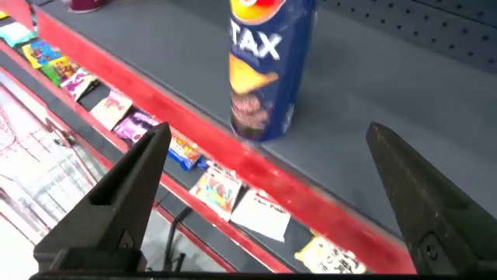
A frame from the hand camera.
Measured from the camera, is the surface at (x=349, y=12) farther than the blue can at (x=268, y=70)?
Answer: Yes
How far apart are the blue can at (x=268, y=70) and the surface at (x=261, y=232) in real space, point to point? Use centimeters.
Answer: Roughly 53.2 centimeters in a straight line.
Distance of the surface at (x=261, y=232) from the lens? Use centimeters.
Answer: 62.8 centimeters.
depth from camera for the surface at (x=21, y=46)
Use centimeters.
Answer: The depth is 95.9 centimeters.
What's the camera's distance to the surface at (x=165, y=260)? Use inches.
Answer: It's about 41.7 inches away.
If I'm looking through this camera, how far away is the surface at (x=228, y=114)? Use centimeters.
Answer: 29.2 centimeters, roughly.
